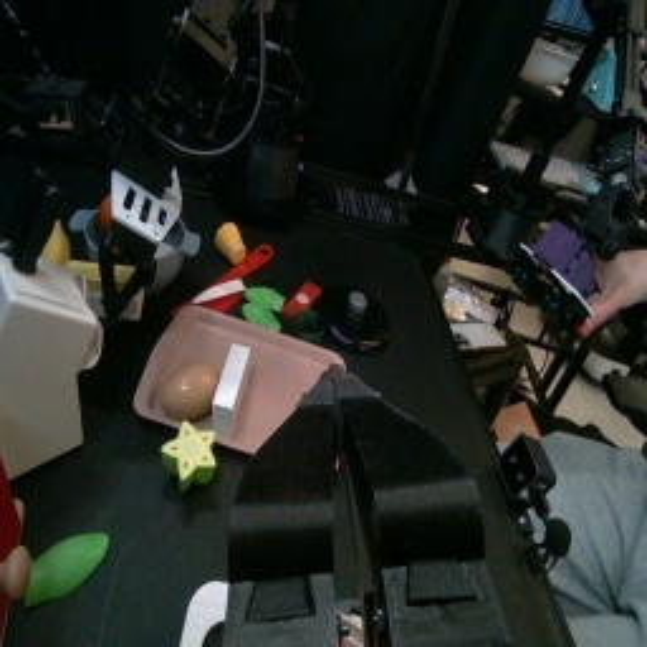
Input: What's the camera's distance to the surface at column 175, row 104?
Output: 31.5 centimetres
